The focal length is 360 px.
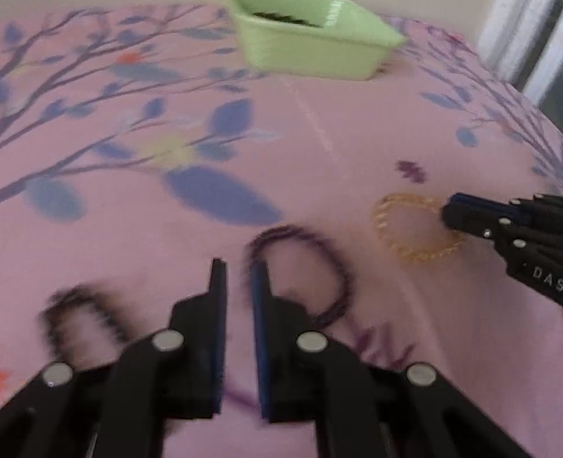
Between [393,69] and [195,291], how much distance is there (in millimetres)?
351

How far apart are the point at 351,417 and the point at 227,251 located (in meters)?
0.128

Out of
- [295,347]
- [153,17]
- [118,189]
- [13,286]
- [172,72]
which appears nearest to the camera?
[295,347]

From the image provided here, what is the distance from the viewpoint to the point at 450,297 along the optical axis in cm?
19.4

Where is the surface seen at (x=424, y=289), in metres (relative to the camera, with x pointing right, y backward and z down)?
(0.083, -0.194, 0.036)

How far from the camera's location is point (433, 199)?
0.796 ft

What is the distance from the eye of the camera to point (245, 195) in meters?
0.204

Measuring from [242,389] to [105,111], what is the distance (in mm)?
203

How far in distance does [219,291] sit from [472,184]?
250 millimetres

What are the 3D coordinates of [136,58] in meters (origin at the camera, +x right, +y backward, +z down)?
(-0.129, -0.275, -0.153)

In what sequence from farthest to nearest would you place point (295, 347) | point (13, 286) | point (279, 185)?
1. point (279, 185)
2. point (13, 286)
3. point (295, 347)

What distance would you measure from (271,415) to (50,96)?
0.269 metres

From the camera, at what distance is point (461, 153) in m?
0.293

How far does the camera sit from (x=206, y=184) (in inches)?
7.96

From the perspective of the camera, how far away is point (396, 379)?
0.245ft

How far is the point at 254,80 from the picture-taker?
28.6 cm

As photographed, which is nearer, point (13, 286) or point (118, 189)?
point (13, 286)

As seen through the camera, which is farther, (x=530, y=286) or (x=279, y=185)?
(x=279, y=185)

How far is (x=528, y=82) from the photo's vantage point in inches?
21.22

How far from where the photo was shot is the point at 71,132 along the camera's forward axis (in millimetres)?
201

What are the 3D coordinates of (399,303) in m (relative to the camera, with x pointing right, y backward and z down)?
(0.064, -0.184, 0.041)

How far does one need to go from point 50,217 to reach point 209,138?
4.49 inches

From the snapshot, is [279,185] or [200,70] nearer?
[279,185]
